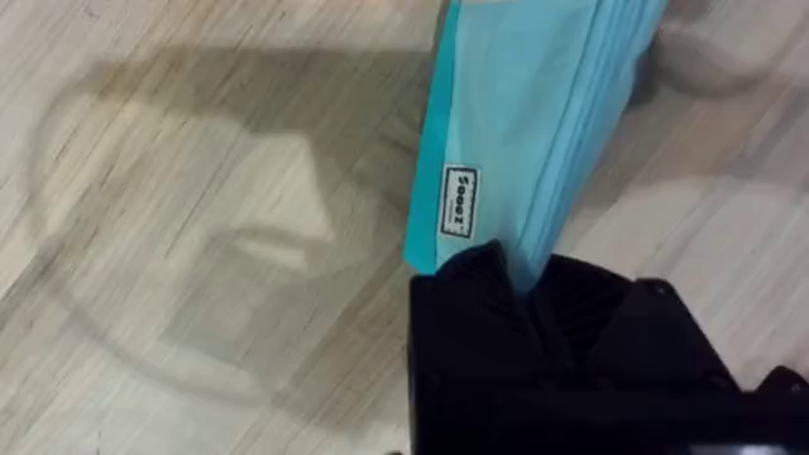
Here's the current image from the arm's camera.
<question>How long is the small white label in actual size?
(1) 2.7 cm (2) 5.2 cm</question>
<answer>1</answer>
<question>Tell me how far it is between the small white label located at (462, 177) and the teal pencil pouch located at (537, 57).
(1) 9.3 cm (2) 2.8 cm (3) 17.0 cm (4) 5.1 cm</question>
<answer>4</answer>
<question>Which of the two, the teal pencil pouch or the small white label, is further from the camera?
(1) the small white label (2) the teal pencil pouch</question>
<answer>1</answer>
